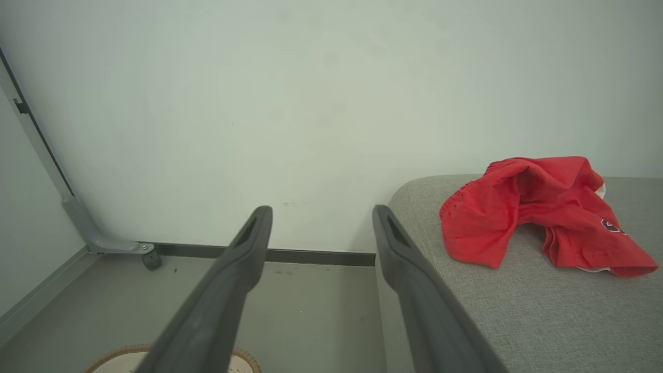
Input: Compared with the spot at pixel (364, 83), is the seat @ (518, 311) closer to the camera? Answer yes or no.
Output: yes
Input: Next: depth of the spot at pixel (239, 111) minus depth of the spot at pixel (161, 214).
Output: -6.8 inches
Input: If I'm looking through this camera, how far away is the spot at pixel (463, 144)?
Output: 21.0 inches
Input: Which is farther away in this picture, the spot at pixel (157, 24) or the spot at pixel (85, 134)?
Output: the spot at pixel (85, 134)
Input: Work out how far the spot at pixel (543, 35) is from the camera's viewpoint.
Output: 16.4 inches
